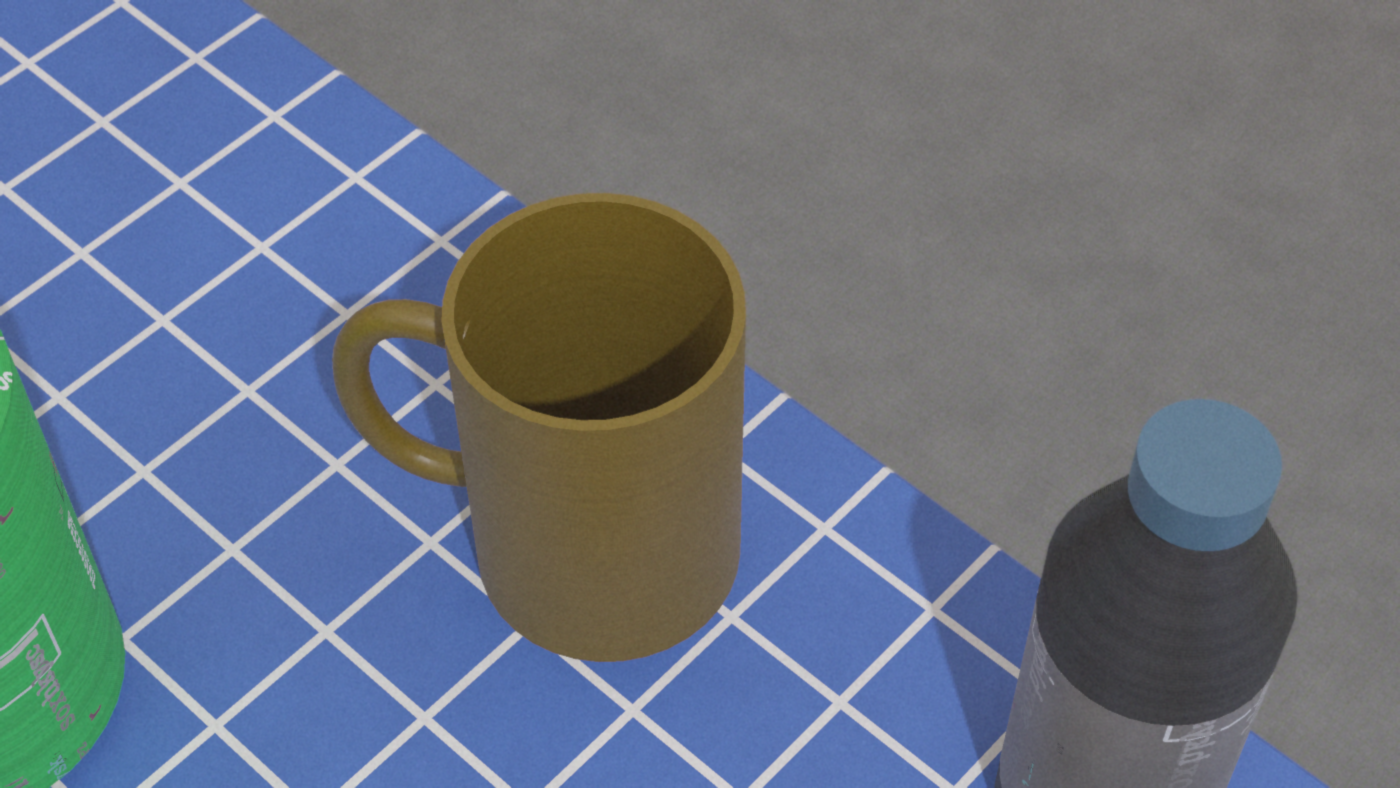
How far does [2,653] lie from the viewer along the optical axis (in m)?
0.55

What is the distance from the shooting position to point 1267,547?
0.49m

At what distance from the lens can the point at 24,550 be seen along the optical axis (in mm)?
535

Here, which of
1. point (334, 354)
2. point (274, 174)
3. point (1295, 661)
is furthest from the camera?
point (1295, 661)

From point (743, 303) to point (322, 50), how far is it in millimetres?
1581

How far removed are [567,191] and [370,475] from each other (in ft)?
4.33

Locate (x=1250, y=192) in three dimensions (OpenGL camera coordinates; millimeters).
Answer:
(480, 176, -1966)

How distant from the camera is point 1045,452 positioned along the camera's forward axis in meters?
1.80

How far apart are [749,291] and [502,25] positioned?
38.9 cm

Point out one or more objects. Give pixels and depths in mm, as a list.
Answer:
- bottle [1157,615]: 485 mm

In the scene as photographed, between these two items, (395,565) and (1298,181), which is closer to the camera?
(395,565)

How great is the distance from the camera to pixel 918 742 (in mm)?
610

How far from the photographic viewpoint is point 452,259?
71.1 centimetres

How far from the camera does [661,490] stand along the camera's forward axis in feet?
1.85

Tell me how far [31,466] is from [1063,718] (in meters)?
0.25

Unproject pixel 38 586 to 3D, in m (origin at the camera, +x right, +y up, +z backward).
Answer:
(-0.160, -0.047, -0.547)

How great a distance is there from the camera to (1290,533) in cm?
175.6

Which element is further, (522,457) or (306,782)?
(306,782)
